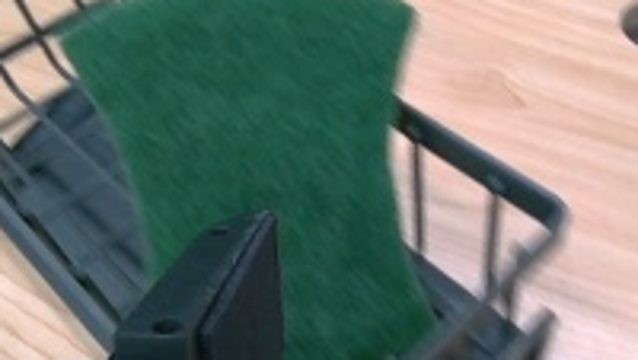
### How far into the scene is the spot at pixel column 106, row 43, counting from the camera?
17.6 centimetres

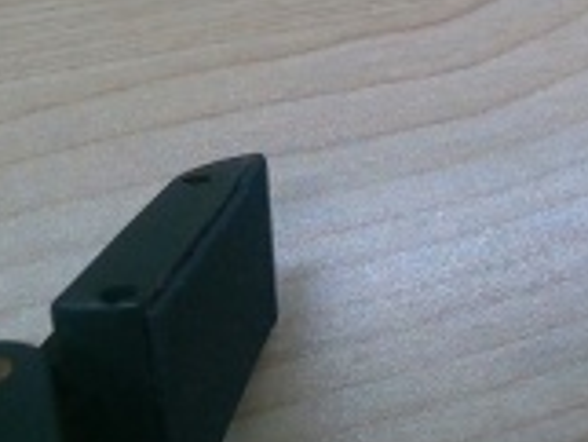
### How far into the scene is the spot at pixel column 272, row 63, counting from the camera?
13.2 centimetres

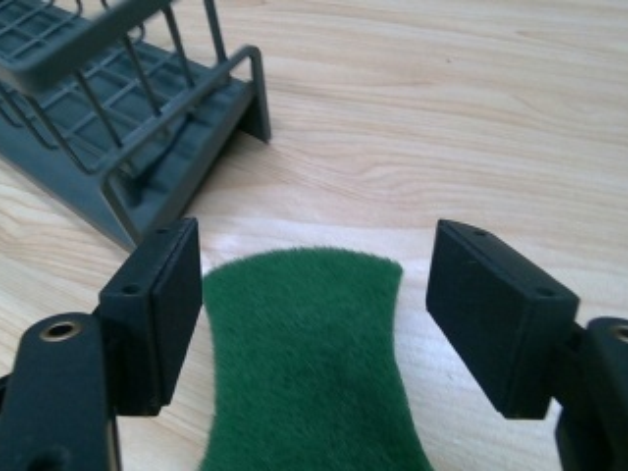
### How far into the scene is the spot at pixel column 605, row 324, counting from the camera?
7.3 centimetres

